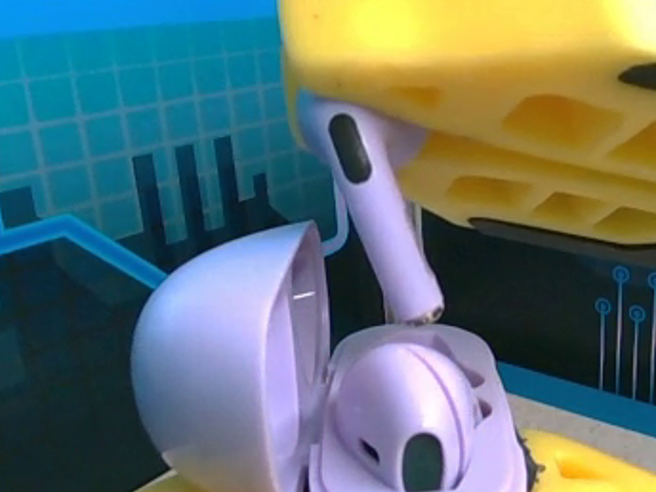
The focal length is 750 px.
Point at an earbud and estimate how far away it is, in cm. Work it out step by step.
Position in the image: (403, 409)
Endpoints: (330, 402), (474, 431)
Size in pixels = √((474 − 330)² + (431 − 402)²) = 147 px
Actual size ≈ 1.6 cm
Depth = focal length × actual size / size in pixels = 750 × 1.6 / 147 = 8.2 cm
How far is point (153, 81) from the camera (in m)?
0.641
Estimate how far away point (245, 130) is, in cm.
72.5
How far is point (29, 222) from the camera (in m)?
0.570
